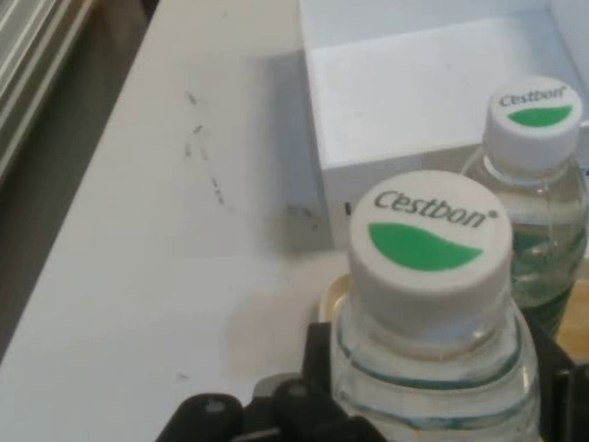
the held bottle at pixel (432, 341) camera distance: 0.143 m
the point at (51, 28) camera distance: 0.726 m
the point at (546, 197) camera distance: 0.257 m
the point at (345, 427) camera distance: 0.114 m
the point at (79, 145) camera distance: 0.926 m
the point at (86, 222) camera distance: 0.492 m
